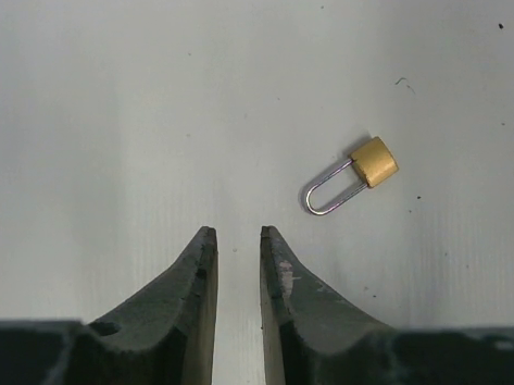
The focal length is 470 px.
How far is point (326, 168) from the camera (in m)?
0.35
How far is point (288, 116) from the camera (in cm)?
34.3
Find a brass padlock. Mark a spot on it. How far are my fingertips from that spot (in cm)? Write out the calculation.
Where the fingertips would meet: at (238, 236), depth: about 14.9 cm
Brass padlock: at (373, 162), depth: about 33.8 cm
Ahead = object depth - fingertip depth = 33.8 - 14.9 = 18.9 cm
Right of the fingertips: about 9.5 cm
Down from the fingertips: about -2.9 cm
Straight-line distance = sqrt(ahead^2 + right^2 + down^2) = sqrt(18.9^2 + 9.5^2 + (-2.9)^2) = 21.4 cm
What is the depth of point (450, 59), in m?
0.37
